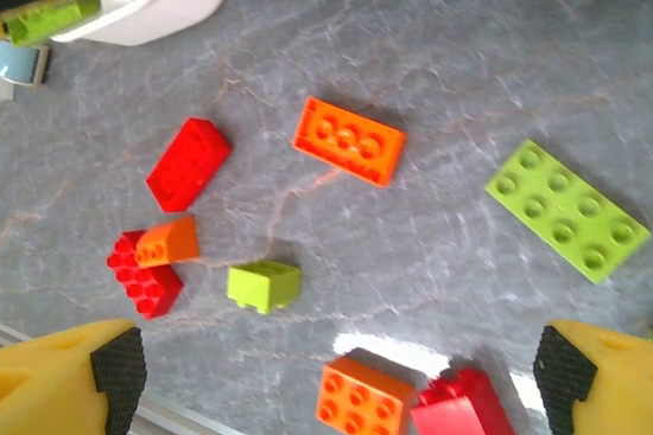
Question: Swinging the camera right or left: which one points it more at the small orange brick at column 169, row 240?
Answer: left

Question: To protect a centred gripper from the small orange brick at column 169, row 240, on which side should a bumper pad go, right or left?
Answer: left

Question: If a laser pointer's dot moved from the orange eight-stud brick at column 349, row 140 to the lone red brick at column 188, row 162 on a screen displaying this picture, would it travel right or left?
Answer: left

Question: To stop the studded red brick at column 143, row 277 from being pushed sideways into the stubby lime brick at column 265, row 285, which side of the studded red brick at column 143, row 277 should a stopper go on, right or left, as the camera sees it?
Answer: right

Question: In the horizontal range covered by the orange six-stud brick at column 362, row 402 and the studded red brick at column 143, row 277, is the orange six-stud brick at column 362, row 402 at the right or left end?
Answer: right

